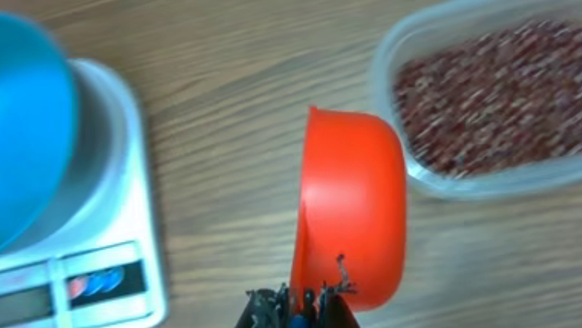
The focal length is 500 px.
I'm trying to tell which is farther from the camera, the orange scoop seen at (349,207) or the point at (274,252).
The point at (274,252)

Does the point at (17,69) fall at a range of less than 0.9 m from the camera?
Yes

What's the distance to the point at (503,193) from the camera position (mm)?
275 mm

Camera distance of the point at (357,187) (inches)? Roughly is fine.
5 in

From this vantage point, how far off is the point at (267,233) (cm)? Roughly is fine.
37 cm

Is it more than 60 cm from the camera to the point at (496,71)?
No

